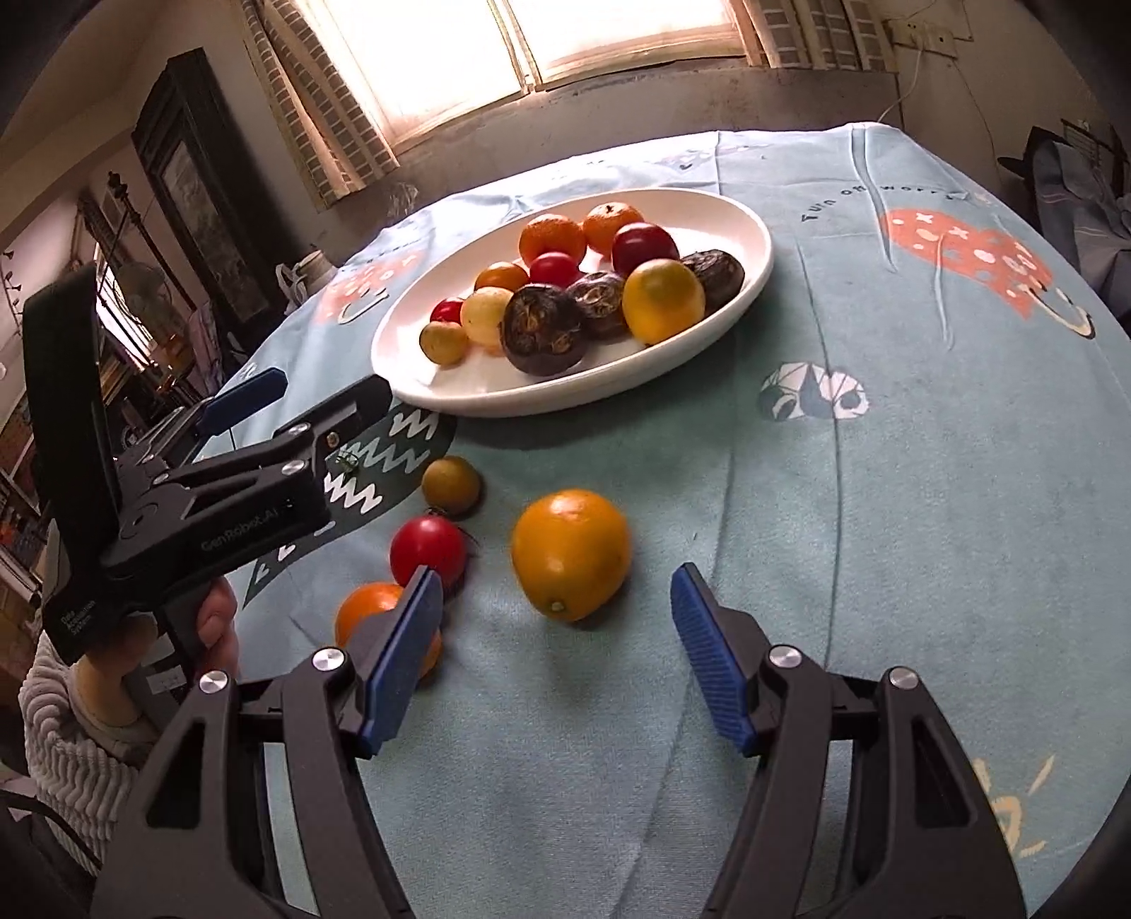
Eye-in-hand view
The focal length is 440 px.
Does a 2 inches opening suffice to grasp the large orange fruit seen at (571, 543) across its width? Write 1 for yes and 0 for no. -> 1
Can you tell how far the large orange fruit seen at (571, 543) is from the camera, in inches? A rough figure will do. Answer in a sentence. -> The range from the camera to the large orange fruit seen at (571, 543) is 5 inches.
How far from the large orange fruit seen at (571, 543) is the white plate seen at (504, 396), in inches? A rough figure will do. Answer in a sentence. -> The 3D distance between the white plate seen at (504, 396) and the large orange fruit seen at (571, 543) comes to 3 inches.
